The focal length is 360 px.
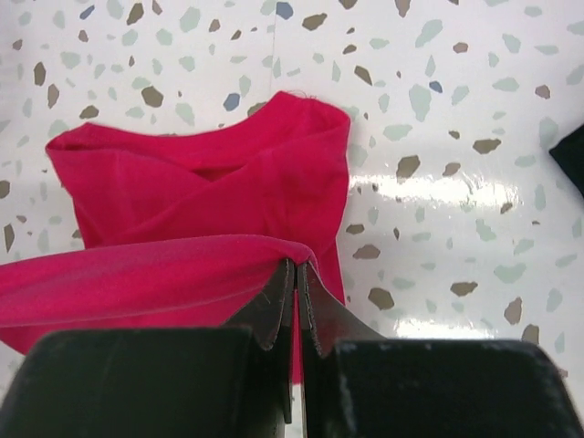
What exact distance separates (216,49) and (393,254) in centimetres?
21.6

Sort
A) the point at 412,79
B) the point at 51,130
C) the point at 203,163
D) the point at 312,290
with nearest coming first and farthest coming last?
the point at 312,290 → the point at 412,79 → the point at 203,163 → the point at 51,130

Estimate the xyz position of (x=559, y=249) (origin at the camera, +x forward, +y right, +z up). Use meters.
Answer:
(0.258, 0.189, -0.018)

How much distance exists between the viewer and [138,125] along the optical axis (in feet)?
1.00

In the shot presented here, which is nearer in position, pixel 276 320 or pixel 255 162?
pixel 276 320

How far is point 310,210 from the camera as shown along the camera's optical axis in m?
0.28

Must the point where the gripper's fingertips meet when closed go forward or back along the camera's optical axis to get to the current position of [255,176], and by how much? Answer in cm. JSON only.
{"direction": "forward", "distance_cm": 12.7}

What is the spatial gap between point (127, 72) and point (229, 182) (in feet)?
0.45

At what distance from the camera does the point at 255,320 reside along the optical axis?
8.4 cm

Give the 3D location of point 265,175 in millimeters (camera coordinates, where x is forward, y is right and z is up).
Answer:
(274, -25, 37)

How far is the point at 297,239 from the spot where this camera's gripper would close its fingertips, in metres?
0.13

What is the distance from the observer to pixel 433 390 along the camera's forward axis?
30 mm

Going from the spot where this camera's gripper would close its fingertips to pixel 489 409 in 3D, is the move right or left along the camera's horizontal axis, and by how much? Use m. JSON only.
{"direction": "right", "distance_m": 0.017}

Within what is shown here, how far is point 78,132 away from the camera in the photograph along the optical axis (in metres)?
0.30

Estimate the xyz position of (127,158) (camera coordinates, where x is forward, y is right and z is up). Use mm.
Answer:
(285, -137, 53)

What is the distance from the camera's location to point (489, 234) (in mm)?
265

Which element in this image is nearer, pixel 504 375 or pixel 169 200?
pixel 504 375

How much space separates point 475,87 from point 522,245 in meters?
0.12

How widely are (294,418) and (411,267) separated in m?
0.19

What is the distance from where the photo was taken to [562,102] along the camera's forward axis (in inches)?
9.87

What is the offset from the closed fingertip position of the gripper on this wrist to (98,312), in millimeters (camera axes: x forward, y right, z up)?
(15, -92, -23)

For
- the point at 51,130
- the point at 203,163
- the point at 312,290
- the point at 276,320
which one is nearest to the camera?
the point at 276,320

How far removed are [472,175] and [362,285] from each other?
11.6cm

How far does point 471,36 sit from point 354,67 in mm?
86

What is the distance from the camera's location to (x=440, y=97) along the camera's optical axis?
0.26m

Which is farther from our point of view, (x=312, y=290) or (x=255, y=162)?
(x=255, y=162)

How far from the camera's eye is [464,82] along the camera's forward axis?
0.26 metres
